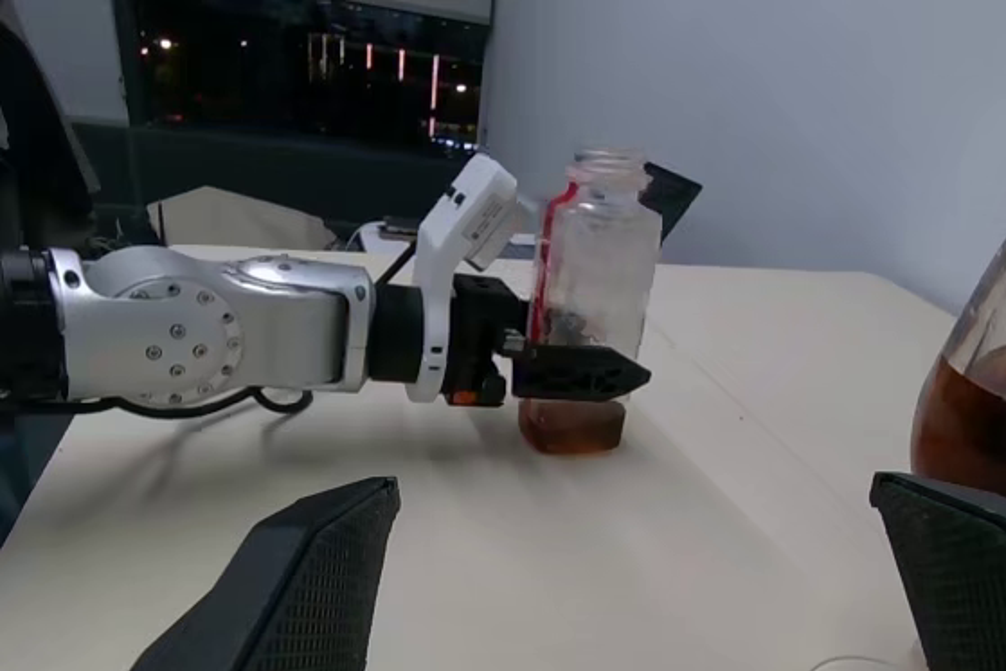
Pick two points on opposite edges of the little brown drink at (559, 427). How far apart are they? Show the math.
Real size ≈ 6.1 cm
Opposite edges: (518, 426), (621, 429)
Size in the image = √((621 - 518)² + (429 - 426)²) = 103 px
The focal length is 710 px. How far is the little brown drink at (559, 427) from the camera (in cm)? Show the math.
Distance from the camera = focal length × real size / size in the image = 710 × 6.1 / 103 = 42.0 cm
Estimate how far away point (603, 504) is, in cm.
37.8
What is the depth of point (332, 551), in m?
0.077
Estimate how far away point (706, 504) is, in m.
0.395
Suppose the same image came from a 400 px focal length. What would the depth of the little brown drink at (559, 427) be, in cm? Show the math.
Distance from the camera = focal length × real size / size in the image = 400 × 6.1 / 103 = 23.7 cm
